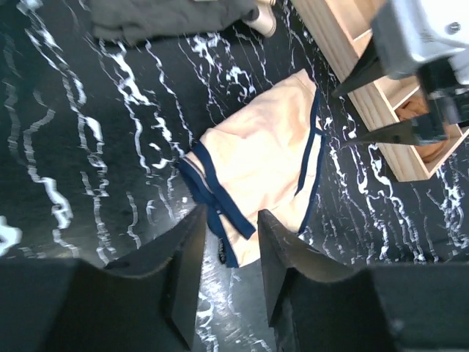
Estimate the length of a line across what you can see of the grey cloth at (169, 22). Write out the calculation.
Physical size ~ 15.9 cm
Opposite edges: (93, 22), (233, 22)
Apparent size = 233 - 93 = 140 px
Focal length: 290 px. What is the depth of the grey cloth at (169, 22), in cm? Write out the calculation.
Depth = focal length * physical size / apparent size = 290 * 15.9 / 140 = 32.9 cm
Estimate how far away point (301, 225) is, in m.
0.373
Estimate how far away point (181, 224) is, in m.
0.114
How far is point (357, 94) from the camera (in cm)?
41.7
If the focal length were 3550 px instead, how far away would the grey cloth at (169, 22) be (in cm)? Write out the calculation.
Depth = focal length * physical size / apparent size = 3550 * 15.9 / 140 = 403.2 cm
